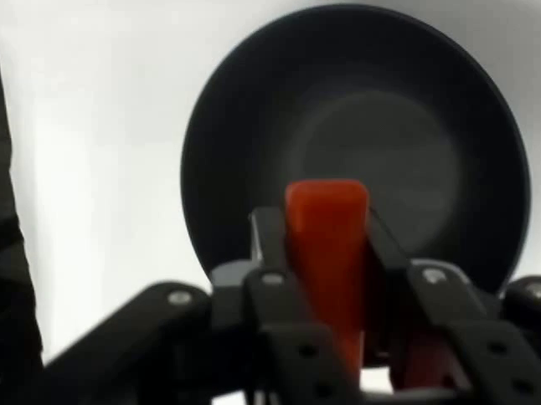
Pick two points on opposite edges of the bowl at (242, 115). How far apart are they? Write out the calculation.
Real span ≈ 18.8 cm
Opposite edges: (186, 132), (525, 155)
Span in the image = √((525 - 186)² + (155 - 132)²) = 340 px
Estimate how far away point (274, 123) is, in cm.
39.8
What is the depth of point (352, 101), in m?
0.38
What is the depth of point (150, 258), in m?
0.52
